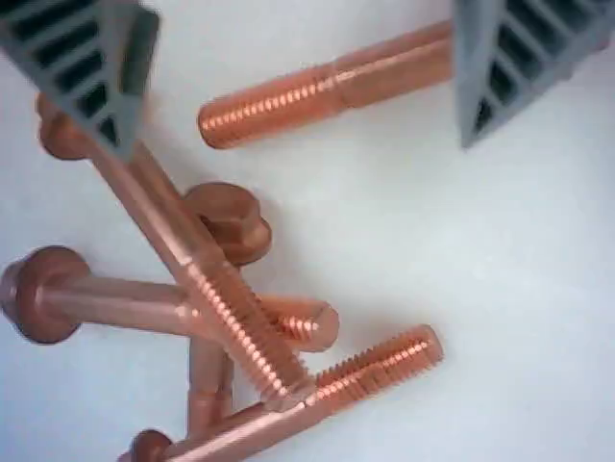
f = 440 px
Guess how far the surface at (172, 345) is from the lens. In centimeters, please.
In camera coordinates, the surface at (172, 345) has a depth of 15.2 centimeters.
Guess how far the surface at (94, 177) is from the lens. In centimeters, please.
In camera coordinates, the surface at (94, 177) has a depth of 16.2 centimeters.
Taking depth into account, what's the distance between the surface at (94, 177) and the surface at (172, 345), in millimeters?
The surface at (94, 177) and the surface at (172, 345) sit about 68 millimeters from each other.
